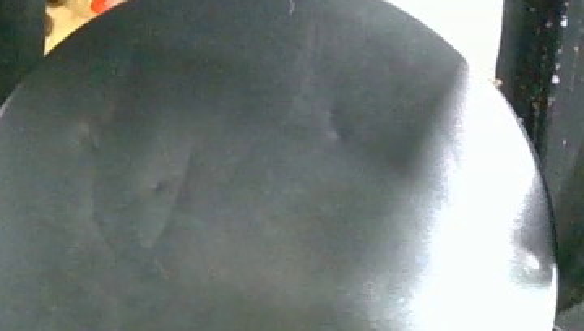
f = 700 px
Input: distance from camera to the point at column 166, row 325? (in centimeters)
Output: 9.0 cm
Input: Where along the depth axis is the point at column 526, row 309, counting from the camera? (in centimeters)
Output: 9.3 cm
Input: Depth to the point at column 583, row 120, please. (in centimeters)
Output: 34.9 cm
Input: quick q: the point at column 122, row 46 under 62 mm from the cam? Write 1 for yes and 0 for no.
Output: 0
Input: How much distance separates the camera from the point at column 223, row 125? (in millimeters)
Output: 99 mm
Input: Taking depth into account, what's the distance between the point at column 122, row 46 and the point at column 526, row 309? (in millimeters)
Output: 68 mm
